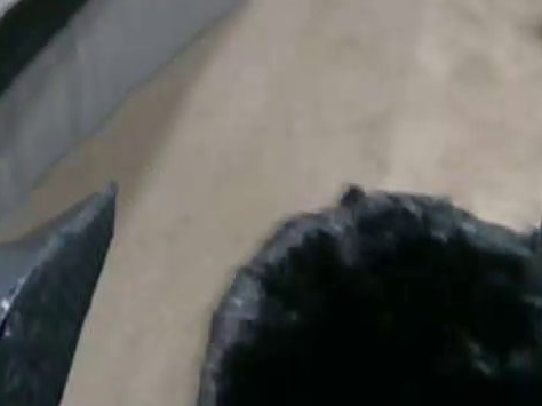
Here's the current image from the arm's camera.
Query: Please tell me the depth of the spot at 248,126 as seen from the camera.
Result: That's 82.7cm.
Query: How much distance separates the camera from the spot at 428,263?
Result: Maybe 36.6cm.
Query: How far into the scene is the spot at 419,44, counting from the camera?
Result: 100.3cm from the camera.
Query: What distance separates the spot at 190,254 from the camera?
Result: I'd say 67.9cm.
